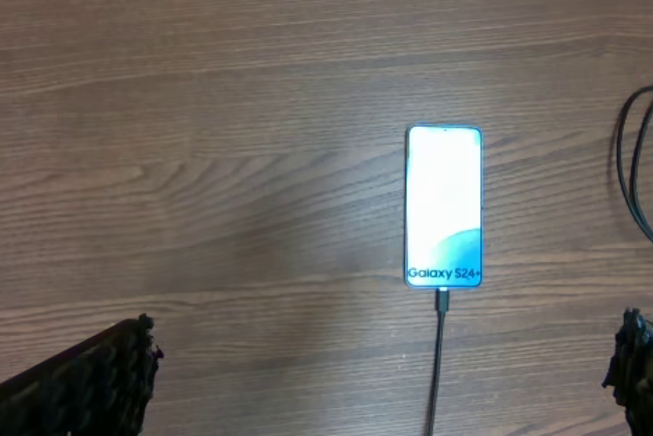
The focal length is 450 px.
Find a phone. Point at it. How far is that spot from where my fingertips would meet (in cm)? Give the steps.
Where the fingertips would meet: at (365, 346), depth ≈ 9.5 cm
Phone: at (444, 148), depth ≈ 44.9 cm
Forward = object depth - fingertip depth = 44.9 - 9.5 = 35.4 cm
Right of the fingertips ≈ 7.5 cm
Down from the fingertips ≈ -7.1 cm
Distance = sqrt(forward^2 + right^2 + down^2) = sqrt(35.4^2 + 7.5^2 + (-7.1)^2) = 36.9 cm
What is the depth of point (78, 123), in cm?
43.5
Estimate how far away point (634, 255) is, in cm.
46.2
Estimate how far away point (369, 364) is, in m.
0.432
